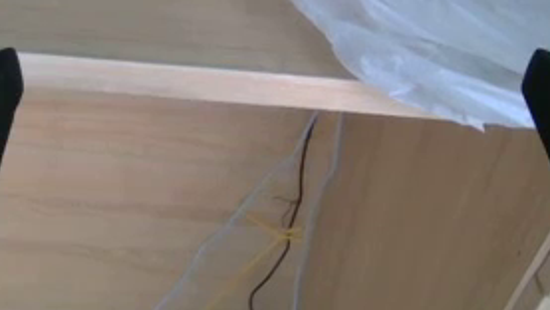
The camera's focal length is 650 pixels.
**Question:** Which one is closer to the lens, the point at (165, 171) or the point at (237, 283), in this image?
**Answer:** the point at (165, 171)

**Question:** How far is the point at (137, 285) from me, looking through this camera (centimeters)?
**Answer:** 119.9 cm

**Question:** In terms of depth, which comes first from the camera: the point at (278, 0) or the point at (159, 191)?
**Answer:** the point at (278, 0)

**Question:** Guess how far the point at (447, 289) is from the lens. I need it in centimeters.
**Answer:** 59.7 cm

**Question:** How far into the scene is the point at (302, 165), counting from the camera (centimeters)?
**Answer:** 100.2 cm

